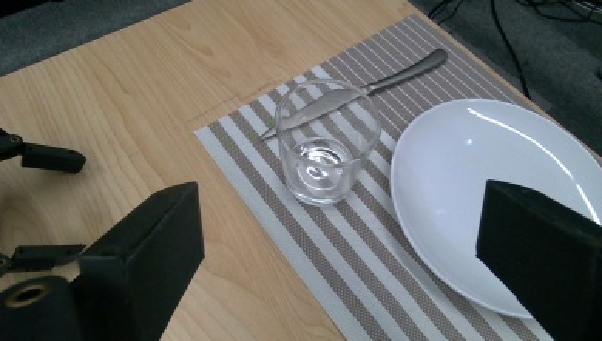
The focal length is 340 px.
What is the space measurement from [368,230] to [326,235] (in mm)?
36

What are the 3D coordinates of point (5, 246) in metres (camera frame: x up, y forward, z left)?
(-0.059, 0.267, 0.231)

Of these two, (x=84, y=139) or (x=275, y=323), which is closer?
(x=275, y=323)

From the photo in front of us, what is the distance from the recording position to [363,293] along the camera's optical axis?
0.260 m

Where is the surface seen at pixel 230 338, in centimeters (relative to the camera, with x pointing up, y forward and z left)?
(-12.2, 24.4, 5.1)

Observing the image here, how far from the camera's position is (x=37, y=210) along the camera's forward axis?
0.926ft

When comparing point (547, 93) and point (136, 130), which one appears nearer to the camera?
point (136, 130)

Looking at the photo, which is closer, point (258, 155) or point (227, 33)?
point (258, 155)

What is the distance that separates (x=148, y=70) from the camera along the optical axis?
35.2 cm

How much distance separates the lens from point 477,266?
268mm

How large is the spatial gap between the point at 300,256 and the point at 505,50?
1461 millimetres

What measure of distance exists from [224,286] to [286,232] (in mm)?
64

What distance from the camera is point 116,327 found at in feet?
0.205

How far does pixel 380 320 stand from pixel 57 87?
370 mm

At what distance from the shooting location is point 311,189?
26.1cm

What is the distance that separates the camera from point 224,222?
282 mm

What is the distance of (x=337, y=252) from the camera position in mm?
274

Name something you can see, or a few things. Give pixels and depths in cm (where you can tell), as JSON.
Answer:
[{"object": "glass", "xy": [329, 142]}, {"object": "knife", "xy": [414, 70], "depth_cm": 35.9}, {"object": "plate", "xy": [445, 182], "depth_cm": 30.2}]
